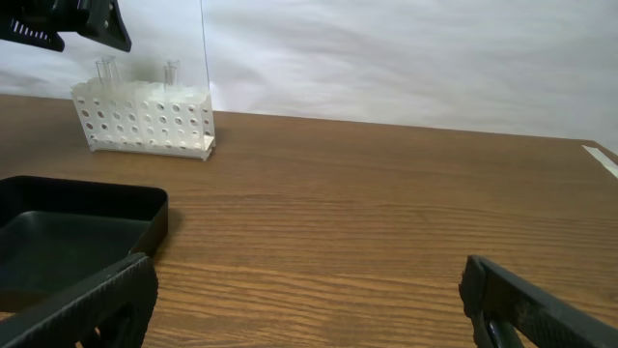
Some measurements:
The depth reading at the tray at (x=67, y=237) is three hundred twenty-three millimetres.
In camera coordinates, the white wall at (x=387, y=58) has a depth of five hundred sixty-six millimetres.
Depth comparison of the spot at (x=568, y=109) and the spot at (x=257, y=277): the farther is the spot at (x=568, y=109).
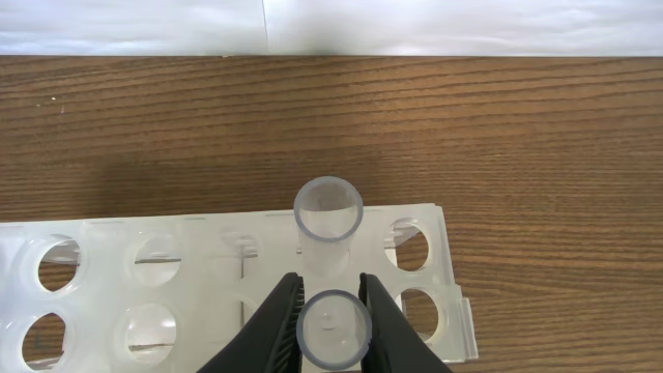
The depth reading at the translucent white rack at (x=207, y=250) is one hundred ten millimetres.
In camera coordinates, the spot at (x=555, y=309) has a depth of two hundred seven millimetres.
